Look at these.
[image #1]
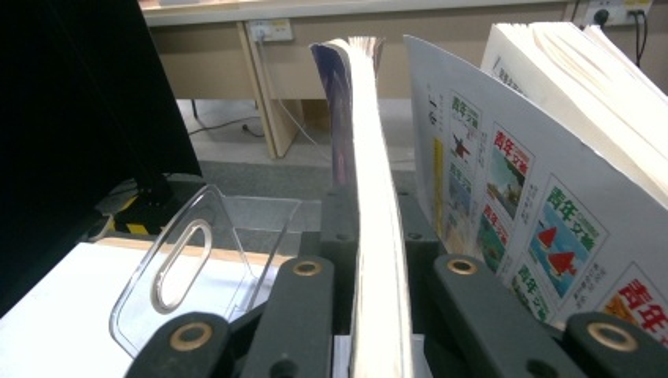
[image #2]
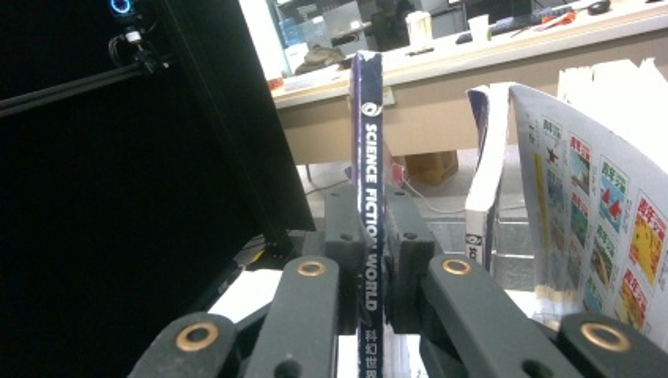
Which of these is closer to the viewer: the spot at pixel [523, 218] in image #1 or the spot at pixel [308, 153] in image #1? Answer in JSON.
{"value": "spot at pixel [523, 218] in image #1"}
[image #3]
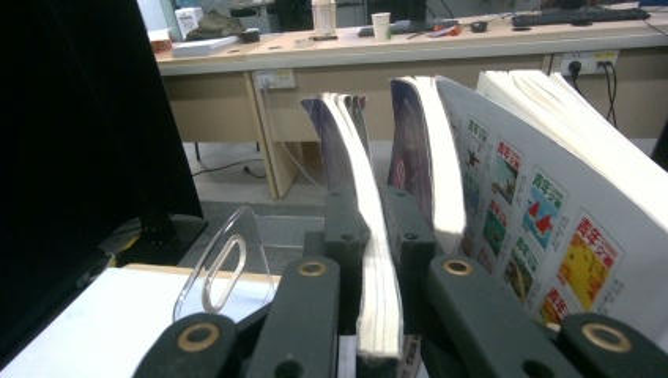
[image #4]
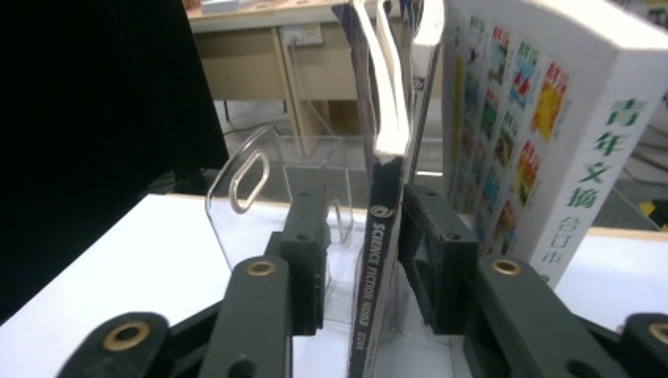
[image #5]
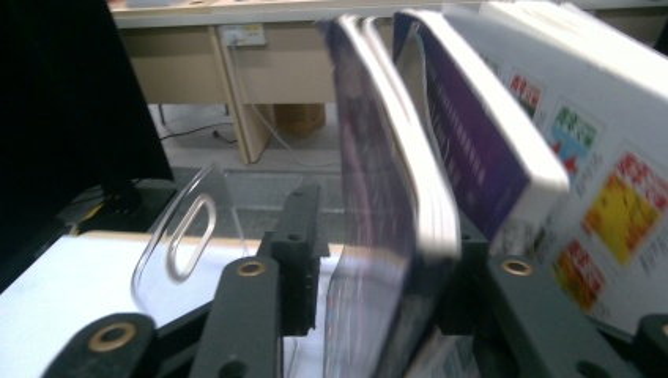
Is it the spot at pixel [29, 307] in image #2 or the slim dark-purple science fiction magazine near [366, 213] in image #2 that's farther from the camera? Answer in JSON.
{"value": "spot at pixel [29, 307] in image #2"}
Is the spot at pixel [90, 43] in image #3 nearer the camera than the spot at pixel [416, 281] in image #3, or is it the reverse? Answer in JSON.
{"value": "spot at pixel [416, 281] in image #3"}
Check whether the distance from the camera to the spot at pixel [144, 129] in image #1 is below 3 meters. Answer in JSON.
{"value": true}
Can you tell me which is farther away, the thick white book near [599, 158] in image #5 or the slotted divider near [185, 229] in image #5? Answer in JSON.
{"value": "slotted divider"}
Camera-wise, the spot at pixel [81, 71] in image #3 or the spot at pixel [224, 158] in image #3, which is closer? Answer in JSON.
{"value": "spot at pixel [81, 71] in image #3"}
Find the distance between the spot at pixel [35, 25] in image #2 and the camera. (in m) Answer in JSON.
{"value_m": 1.00}
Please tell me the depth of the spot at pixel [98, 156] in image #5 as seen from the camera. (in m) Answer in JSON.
{"value_m": 1.31}
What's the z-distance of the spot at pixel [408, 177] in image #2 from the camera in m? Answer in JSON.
{"value_m": 2.08}
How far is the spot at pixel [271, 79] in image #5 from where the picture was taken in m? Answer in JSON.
{"value_m": 1.50}
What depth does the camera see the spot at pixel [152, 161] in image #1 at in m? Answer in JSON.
{"value_m": 1.45}
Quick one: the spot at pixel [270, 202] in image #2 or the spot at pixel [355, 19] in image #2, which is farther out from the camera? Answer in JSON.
{"value": "spot at pixel [355, 19] in image #2"}
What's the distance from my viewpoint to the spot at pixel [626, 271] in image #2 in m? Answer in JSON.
{"value_m": 0.15}
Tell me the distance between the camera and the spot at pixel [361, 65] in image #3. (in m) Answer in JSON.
{"value_m": 1.38}
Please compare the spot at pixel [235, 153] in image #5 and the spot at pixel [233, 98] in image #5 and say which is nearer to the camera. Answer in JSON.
{"value": "spot at pixel [233, 98] in image #5"}
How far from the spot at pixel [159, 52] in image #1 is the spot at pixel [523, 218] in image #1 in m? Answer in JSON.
{"value_m": 1.78}
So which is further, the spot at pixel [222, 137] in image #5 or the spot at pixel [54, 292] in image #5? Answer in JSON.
{"value": "spot at pixel [222, 137] in image #5"}
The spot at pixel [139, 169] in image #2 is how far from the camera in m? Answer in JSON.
{"value_m": 1.25}
